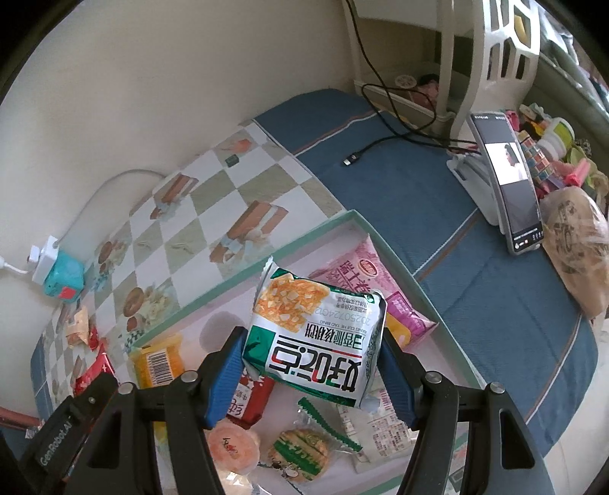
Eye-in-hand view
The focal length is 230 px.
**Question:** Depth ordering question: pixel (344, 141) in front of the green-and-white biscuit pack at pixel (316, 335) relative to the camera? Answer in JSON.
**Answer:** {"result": false}

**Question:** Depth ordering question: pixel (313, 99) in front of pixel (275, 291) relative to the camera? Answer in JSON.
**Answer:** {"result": false}

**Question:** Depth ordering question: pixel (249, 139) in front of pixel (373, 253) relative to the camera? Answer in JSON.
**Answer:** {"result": false}

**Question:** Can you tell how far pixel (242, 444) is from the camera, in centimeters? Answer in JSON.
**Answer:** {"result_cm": 13.9}

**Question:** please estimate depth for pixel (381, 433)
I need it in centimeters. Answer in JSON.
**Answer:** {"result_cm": 14.2}

